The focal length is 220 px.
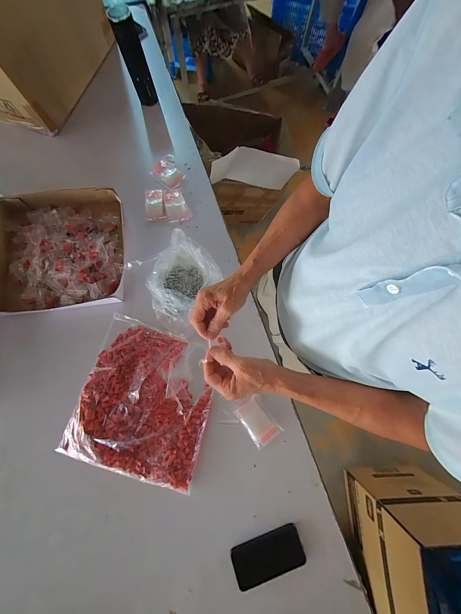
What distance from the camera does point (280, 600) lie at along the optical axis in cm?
52.6

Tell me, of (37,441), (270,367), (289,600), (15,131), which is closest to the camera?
(270,367)

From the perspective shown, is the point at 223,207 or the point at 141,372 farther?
the point at 223,207

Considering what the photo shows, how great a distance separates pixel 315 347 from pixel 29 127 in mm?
1180

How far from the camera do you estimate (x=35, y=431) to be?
0.683 metres

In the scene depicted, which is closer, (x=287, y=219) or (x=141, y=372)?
(x=287, y=219)

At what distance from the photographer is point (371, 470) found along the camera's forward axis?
121.0cm

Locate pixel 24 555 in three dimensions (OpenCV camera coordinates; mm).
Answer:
(-476, 569, 550)

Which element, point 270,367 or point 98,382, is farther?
point 98,382

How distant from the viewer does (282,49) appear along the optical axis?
1.744 meters

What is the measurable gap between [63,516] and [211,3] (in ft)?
6.610

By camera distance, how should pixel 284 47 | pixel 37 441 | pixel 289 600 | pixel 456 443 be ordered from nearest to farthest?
pixel 456 443 < pixel 289 600 < pixel 37 441 < pixel 284 47

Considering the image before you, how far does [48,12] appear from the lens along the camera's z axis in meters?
0.669

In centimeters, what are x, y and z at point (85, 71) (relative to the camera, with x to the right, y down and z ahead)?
(-60.1, -98.4, 87.5)

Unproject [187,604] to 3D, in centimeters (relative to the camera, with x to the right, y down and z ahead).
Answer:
(-9.5, 65.7, 53.7)

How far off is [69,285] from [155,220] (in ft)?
1.019

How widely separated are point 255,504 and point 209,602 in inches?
8.09

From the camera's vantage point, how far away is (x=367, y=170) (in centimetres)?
22.8

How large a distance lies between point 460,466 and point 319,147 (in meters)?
0.427

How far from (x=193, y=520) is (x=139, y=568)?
0.162 m

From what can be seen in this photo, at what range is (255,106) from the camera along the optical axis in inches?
67.27

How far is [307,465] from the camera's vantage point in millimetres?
583

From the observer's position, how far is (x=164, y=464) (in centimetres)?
55.8
